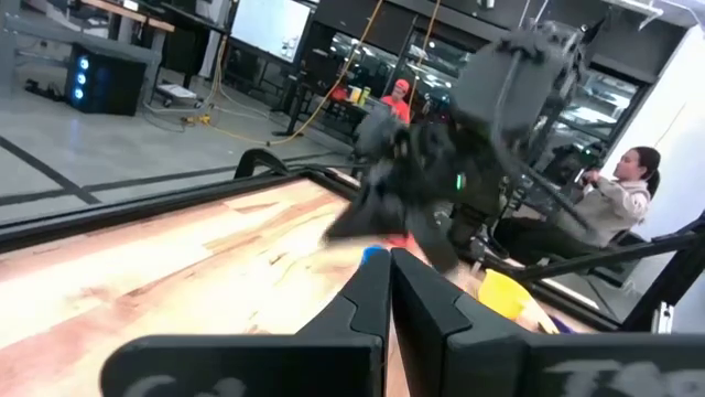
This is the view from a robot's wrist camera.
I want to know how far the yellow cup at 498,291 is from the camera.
22.4 in.
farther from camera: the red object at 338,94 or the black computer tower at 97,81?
The red object.
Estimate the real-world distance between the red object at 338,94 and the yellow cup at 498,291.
147.8 in.
